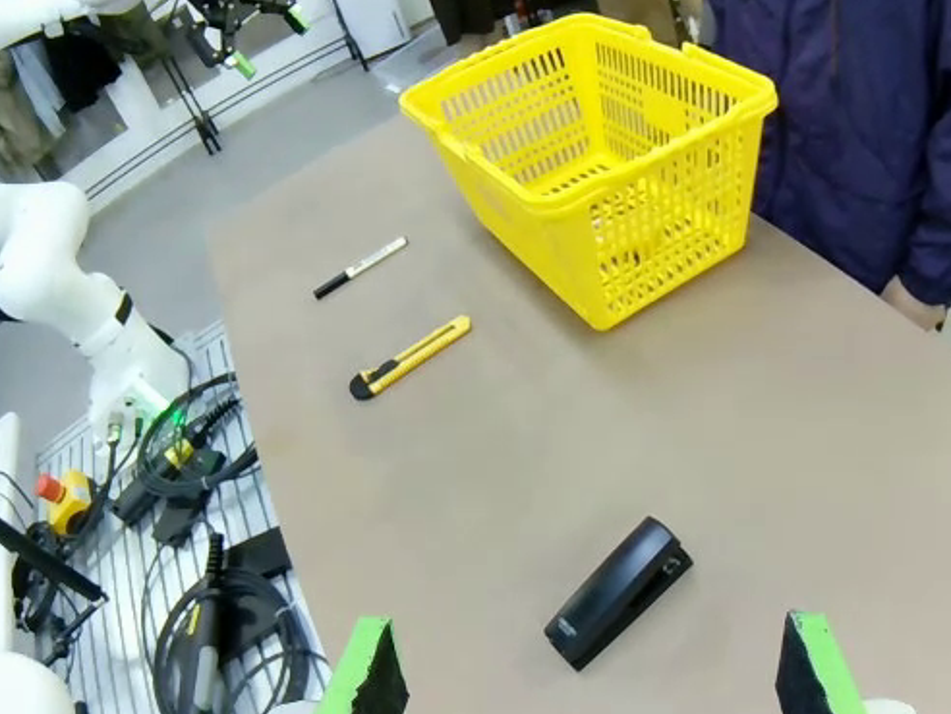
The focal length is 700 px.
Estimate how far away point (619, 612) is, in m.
0.469
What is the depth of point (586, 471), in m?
0.589
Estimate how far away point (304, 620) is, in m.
0.719
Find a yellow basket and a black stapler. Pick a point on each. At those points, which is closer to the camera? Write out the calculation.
Yellow basket: pixel (600, 148), depth ≈ 85.9 cm
Black stapler: pixel (646, 564), depth ≈ 47.2 cm
Compare the depths: 47.2 < 85.9
Closer: black stapler
